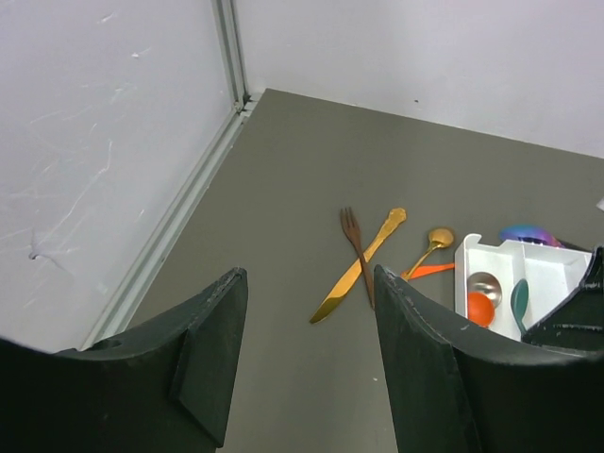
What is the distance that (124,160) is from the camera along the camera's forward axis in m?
0.494

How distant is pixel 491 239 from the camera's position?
54.3 cm

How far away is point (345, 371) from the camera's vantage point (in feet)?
1.446

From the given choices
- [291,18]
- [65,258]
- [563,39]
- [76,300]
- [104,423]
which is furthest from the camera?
[291,18]

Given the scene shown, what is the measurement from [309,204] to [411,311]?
486 mm

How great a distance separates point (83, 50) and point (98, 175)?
14.3 cm

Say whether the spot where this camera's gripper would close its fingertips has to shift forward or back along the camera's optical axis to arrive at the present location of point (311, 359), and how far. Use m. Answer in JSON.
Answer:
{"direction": "forward", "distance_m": 0.299}

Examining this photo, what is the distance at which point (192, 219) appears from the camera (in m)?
0.562

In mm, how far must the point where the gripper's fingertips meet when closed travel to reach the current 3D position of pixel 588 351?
314

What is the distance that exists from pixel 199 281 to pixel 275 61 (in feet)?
1.413

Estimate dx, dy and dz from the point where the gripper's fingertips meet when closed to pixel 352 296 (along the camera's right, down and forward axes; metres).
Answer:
(0.060, 0.074, 0.344)

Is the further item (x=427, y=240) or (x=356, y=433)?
(x=427, y=240)

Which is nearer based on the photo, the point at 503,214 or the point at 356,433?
the point at 356,433

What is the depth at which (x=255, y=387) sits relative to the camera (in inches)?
16.97

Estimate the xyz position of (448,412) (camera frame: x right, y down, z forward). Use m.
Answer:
(0.026, 0.034, 0.066)

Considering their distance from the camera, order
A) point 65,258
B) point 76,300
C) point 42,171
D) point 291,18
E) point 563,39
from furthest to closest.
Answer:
point 291,18, point 563,39, point 76,300, point 65,258, point 42,171

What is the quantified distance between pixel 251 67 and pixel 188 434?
2.393ft

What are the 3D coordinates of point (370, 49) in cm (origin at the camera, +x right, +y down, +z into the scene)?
(10.5, -29.5, 60.8)

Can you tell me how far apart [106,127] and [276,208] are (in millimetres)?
253

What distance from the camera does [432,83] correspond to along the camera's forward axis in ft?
2.042

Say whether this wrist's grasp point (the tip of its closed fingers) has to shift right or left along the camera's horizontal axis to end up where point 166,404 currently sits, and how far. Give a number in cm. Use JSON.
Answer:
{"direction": "left", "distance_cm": 2.7}

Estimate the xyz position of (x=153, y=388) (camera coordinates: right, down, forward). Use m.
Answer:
(-0.026, 0.027, 0.062)

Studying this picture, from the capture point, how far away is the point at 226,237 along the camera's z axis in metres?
0.544

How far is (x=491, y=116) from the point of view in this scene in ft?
2.096

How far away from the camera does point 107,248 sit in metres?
0.508

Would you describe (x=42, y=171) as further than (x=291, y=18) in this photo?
No

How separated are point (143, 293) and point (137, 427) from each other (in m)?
0.483
